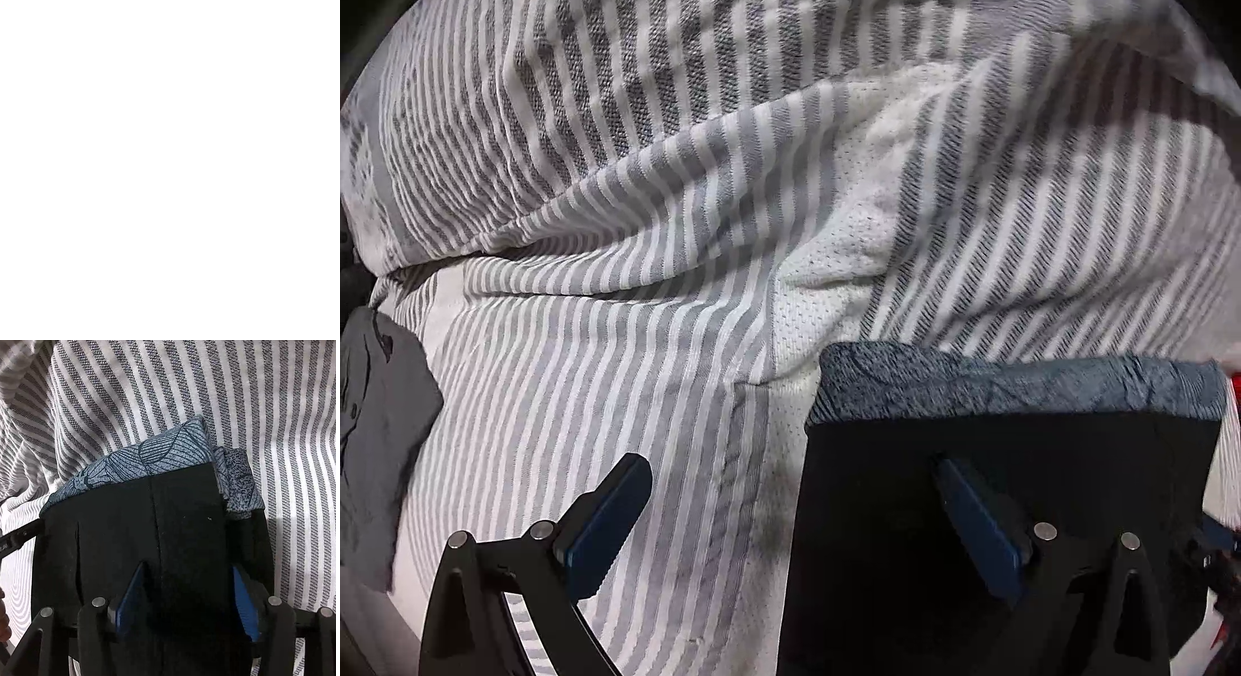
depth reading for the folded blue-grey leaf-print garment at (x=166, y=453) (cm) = 12.1
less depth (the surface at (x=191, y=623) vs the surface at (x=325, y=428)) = surface at (x=191, y=623)
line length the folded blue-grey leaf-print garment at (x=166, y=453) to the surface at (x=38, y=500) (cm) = 30.3
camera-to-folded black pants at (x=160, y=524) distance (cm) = 12.0
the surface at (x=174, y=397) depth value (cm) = 13.6
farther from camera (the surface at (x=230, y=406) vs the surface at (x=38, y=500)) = surface at (x=38, y=500)
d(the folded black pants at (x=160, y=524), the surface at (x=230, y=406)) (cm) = 11.2
